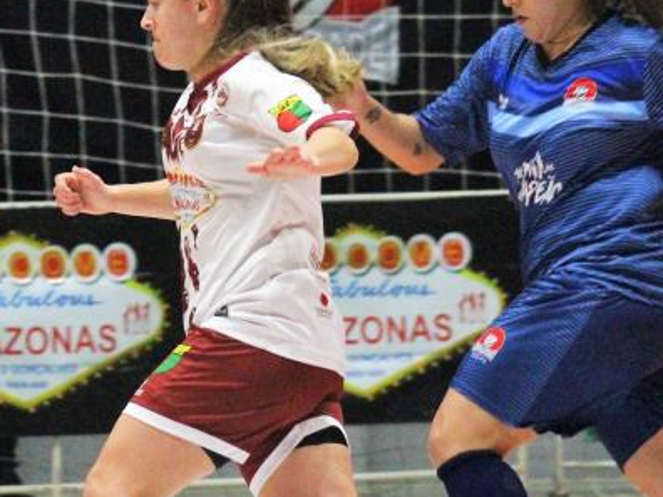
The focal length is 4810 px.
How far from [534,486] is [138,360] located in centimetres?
248

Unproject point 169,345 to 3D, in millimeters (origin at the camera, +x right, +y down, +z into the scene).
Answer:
(-632, 380, 18788)

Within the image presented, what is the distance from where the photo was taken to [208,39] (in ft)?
30.2

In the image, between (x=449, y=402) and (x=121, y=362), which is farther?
(x=121, y=362)

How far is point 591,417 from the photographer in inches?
391

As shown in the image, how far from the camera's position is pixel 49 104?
2019cm

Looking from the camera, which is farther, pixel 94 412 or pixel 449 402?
pixel 94 412

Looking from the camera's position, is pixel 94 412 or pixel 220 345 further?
pixel 94 412

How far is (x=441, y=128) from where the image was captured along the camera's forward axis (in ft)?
34.8

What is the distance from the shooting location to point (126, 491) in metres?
8.73

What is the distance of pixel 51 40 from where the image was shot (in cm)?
2031

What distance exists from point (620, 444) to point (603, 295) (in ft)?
1.55

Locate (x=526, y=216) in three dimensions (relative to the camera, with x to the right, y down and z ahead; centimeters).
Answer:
(42, -7, 1026)

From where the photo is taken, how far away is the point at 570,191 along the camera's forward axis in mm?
10028

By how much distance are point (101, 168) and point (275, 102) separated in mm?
11691

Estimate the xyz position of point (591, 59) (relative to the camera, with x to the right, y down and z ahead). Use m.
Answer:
(0.54, -0.40, 10.07)

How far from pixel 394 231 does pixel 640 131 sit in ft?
29.5

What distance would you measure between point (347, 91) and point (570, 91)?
957 millimetres

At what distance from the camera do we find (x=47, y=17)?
66.8 ft

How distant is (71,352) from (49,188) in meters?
1.90

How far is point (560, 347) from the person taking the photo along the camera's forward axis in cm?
971
